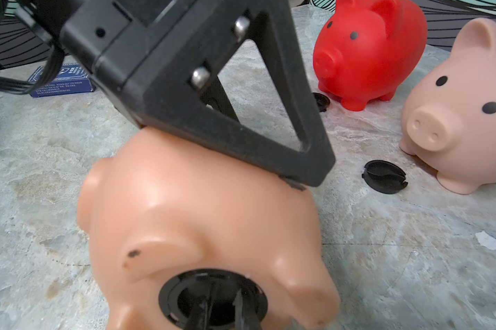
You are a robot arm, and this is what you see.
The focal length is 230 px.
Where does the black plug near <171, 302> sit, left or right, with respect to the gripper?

left

